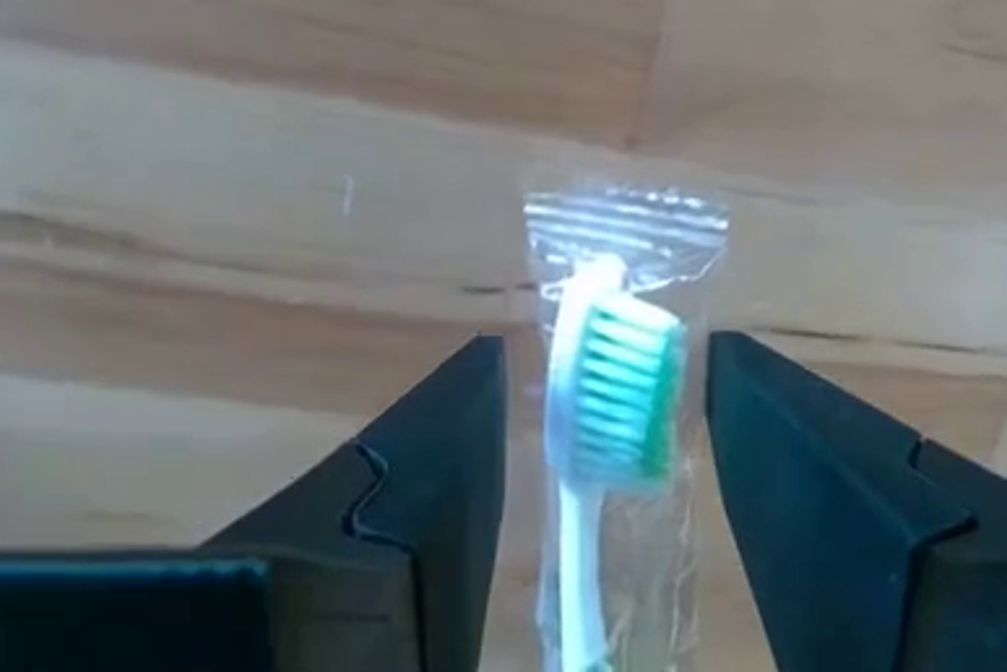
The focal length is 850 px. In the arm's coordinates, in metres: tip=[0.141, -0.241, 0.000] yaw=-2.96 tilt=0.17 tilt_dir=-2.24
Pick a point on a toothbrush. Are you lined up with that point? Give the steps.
Toothbrush: at (617, 337)
Where the gripper would land: (608, 338)
Error right in the picture ≈ 0.001 m
Error up in the picture ≈ 0.000 m
Picture right, in the arm's axes = (cos(yaw), sin(yaw)) = (cos(-2.96), sin(-2.96)) = (-0.984, -0.181)
Picture up, in the arm's axes = (-sin(yaw), cos(yaw)) = (0.181, -0.984)
Move = error right × picture right + error up × picture up = 0.001 × (-0.984, -0.181) + 0.000 × (0.181, -0.984) = (-0.001, 0.000) m
New position = tip + move = (0.141, -0.241) + (-0.001, 0.000) = (0.140, -0.241) m
Length of the move = √((-0.001)² + 0.000²) = 0.001 m
Lined up (within 0.02 m)? 0.001 < 0.02, so yes
